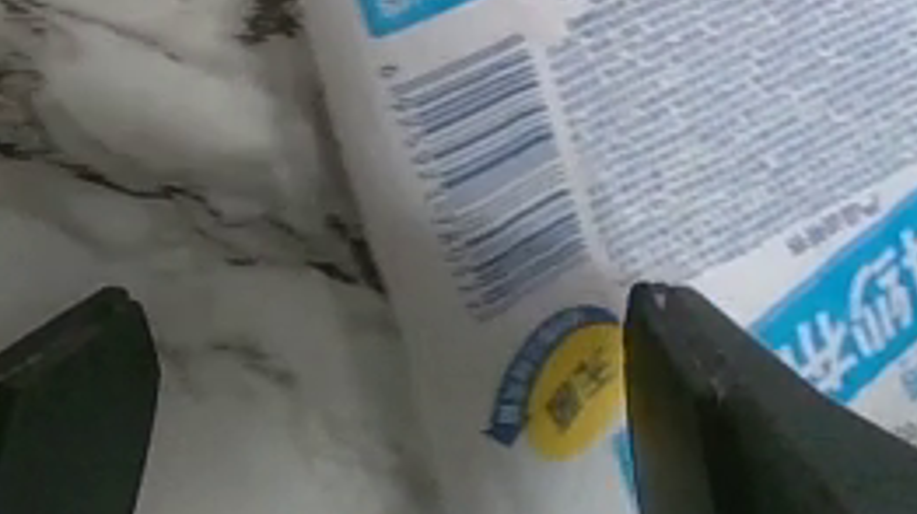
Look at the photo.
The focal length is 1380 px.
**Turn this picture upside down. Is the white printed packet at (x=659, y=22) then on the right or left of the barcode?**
left

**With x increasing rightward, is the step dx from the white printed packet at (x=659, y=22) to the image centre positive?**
no

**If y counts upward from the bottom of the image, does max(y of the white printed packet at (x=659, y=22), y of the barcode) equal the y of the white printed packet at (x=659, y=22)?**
yes

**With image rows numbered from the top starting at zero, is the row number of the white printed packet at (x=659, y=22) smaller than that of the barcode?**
yes

